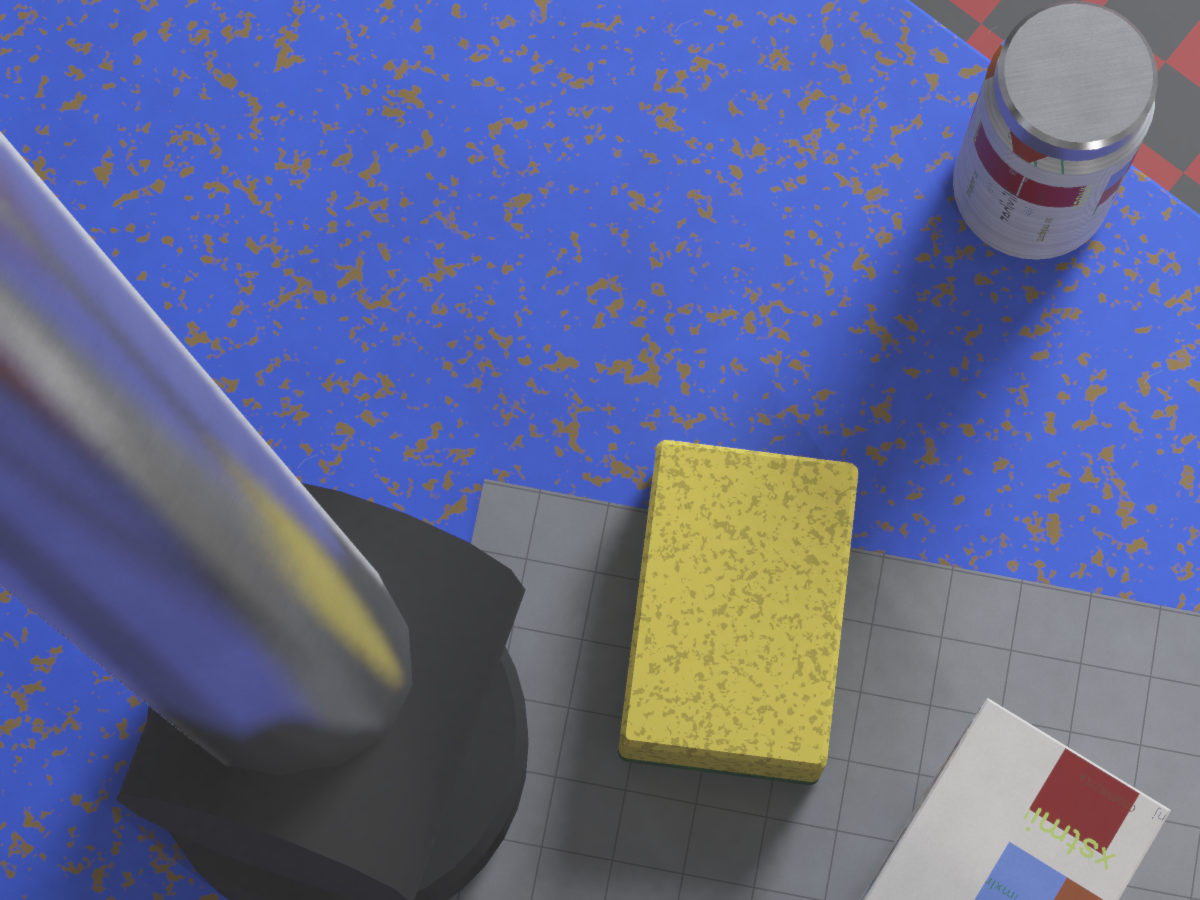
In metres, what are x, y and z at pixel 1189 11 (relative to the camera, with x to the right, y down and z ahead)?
(0.411, -0.306, 2.266)

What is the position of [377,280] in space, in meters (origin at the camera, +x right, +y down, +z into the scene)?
(-0.085, -0.064, 1.236)

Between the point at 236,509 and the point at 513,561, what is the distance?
34.4 centimetres

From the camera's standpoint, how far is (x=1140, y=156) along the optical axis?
7.337ft

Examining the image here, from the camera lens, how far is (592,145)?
4.107 ft

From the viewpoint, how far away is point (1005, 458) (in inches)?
48.07

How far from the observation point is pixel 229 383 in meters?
1.224

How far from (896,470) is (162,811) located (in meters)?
0.319

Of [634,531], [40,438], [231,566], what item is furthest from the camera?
[634,531]

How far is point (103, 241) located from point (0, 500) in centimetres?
47.1

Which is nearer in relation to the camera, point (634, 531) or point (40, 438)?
point (40, 438)

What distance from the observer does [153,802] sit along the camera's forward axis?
1046 mm

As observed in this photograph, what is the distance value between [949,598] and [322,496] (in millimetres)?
270

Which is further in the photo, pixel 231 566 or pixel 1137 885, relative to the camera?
pixel 1137 885

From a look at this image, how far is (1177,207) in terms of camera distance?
124.9cm

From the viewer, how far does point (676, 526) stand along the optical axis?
1.175 m

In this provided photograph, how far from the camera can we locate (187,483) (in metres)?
0.836
